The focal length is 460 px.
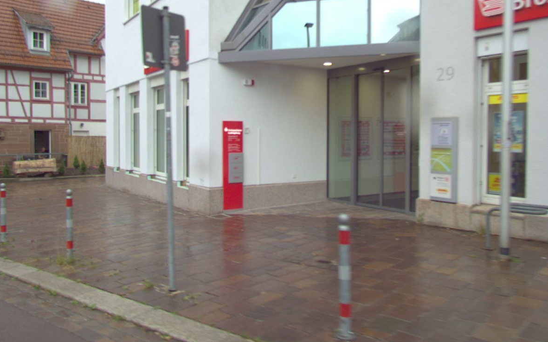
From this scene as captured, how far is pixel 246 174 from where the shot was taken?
984cm

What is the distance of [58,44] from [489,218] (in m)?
24.8

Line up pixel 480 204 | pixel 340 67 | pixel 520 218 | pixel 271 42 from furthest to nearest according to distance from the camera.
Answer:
pixel 340 67
pixel 271 42
pixel 480 204
pixel 520 218

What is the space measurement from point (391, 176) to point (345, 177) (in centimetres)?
181

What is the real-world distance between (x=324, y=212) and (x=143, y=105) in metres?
6.14

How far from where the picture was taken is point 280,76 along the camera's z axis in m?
10.2

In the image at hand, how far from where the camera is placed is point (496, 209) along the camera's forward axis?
20.8 ft

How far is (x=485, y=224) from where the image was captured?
7.38 metres

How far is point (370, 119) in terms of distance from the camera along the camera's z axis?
38.8ft

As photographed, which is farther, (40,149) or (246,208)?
(40,149)

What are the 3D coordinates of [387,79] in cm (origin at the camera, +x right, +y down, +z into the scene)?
(293, -231, 1209)

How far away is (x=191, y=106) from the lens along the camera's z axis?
987cm

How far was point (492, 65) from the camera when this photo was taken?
7.47m

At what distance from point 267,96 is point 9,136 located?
18534 millimetres

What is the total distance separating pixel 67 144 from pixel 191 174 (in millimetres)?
17778

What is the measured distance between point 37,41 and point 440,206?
27584mm

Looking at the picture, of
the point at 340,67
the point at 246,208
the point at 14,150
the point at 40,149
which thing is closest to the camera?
the point at 246,208

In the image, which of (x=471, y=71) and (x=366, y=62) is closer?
(x=471, y=71)

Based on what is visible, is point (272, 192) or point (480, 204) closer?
point (480, 204)

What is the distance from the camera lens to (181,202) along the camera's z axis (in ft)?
34.6

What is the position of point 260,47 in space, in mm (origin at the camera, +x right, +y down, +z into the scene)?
(-292, -2572, 9803)

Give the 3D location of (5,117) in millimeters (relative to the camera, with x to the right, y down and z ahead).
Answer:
(-13627, -2648, 22710)

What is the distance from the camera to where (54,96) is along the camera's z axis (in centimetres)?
2437
